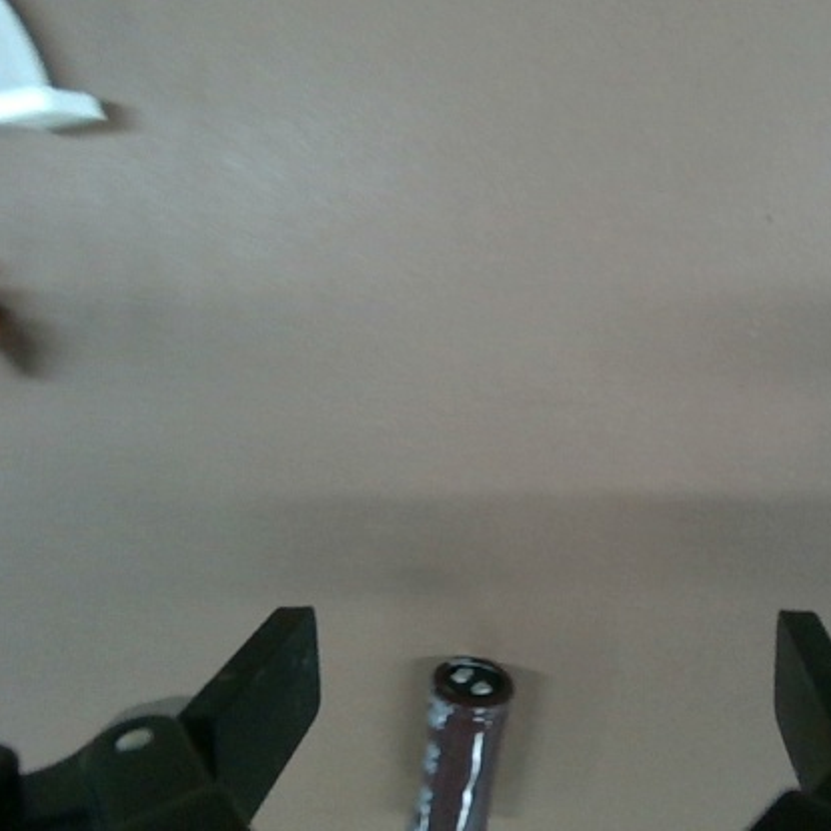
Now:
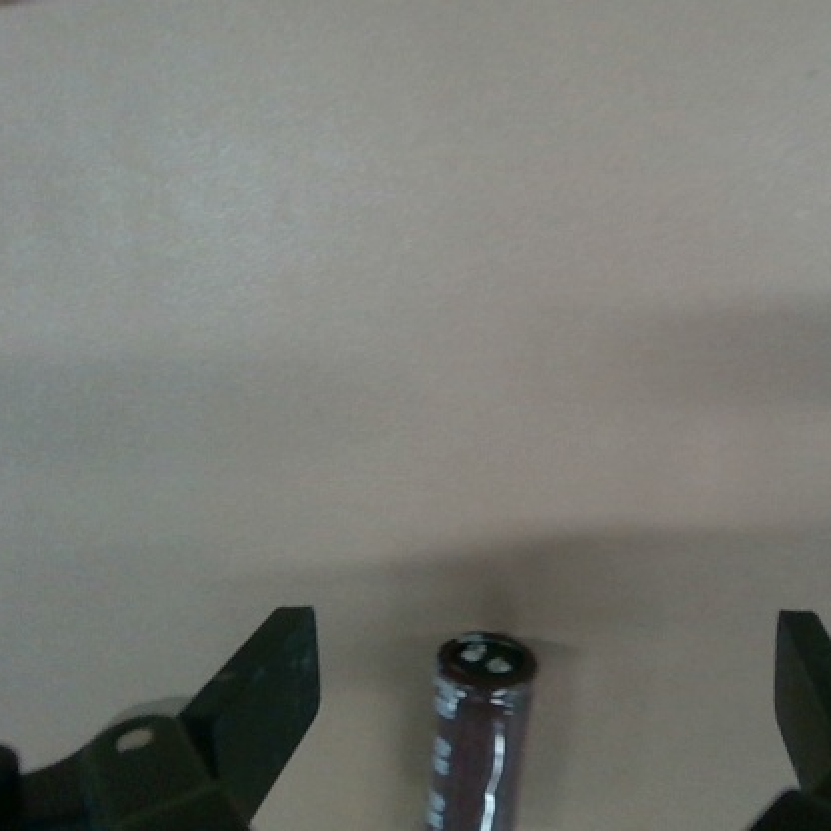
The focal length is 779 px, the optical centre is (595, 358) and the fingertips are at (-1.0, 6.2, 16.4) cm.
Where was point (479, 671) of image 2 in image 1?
[465, 693]
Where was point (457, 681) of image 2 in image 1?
[447, 700]
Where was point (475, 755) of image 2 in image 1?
[458, 760]
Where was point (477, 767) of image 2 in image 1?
[459, 770]
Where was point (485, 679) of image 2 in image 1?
[470, 699]
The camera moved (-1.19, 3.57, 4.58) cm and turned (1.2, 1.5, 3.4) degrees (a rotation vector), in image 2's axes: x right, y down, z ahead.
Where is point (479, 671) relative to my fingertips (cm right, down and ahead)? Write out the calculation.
Match in image 1: (465, 693)
Lens distortion: small
Without the rotation = (465, 693) rotated by (-1.2, -1.5, -3.4) degrees = (464, 722)
Parallax in y = 722 - 671 = 51 px
Pixels from centre = 722 - 358 = 364 px
Depth = (focal length · move down - pixels from centre · move ahead) / parallax = (779 · 3.57 - 364 · 4.58) / 51 = (2781.03 - 1667.12) / 51 = 1113.91 / 51 = 21.8 cm
Right of the camera = (x - centre x) · depth / focal length = (479 - 595) · 21.8 / 779 = -3.2 cm
Down from the camera = (y - centre y) · depth / focal length = (671 - 358) · 21.8 / 779 = 8.8 cm
Offset = (right, down, depth) - fingertips = (-3.2, 8.8, 21.8) - (-1.0, 6.2, 16.4) = (-2.2, 2.6, 5.4) cm
Would the fingertips close on that exact spot? no
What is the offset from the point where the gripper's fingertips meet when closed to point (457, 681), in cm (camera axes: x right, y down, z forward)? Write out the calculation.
Match in image 1: (447, 700)
Lens distortion: small
Without the rotation = (447, 700) rotated by (-1.2, -1.5, -3.4) degrees = (446, 730)
Parallax in y = 730 - 681 = 49 px
Pixels from centre = 730 - 358 = 372 px
Depth = (focal length · move down - pixels from centre · move ahead) / parallax = (779 · 3.57 - 372 · 4.58) / 49 = (2781.03 - 1703.76) / 49 = 1077.27 / 49 = 22.0 cm
Right of the camera = (x - centre x) · depth / focal length = (457 - 595) · 22.0 / 779 = -3.9 cm
Down from the camera = (y - centre y) · depth / focal length = (681 - 358) · 22.0 / 779 = 9.1 cm
Offset = (right, down, depth) - fingertips = (-3.9, 9.1, 22.0) - (-1.0, 6.2, 16.4) = (-2.9, 2.9, 5.6) cm
Would the fingertips close on that exact spot? no
